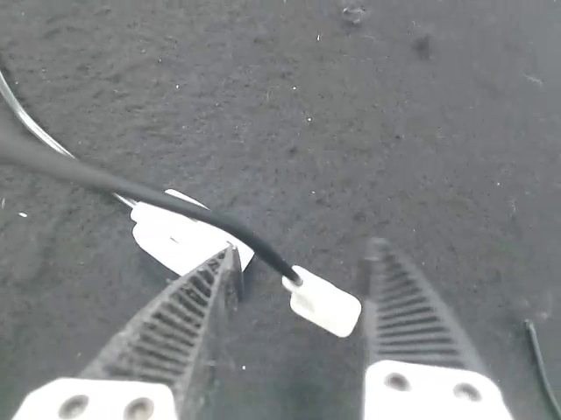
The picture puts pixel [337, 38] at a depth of twenty-five centimetres.
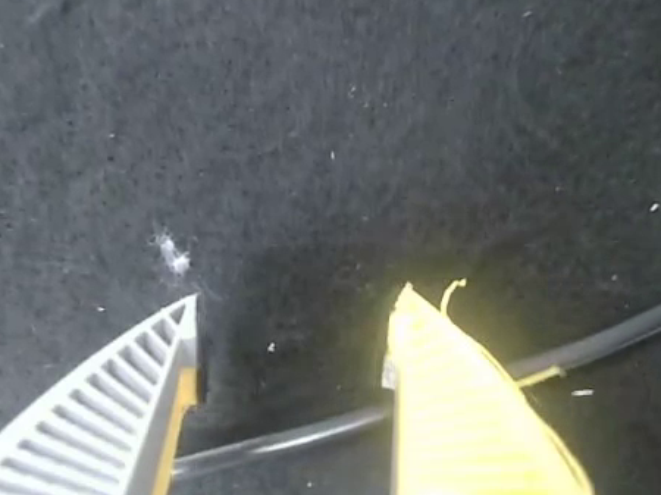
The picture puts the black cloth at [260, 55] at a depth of thirteen centimetres.
